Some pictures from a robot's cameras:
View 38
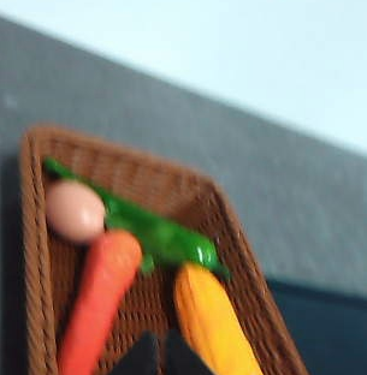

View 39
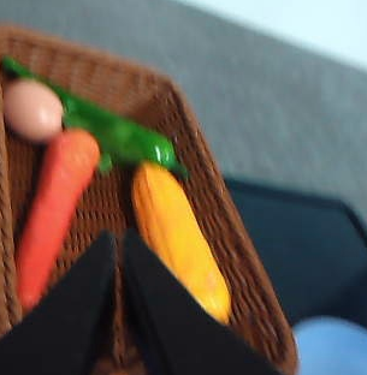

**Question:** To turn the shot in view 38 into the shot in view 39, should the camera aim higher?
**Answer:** No.

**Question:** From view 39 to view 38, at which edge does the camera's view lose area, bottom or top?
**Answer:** Bottom.

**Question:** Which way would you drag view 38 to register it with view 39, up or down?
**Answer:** Up.

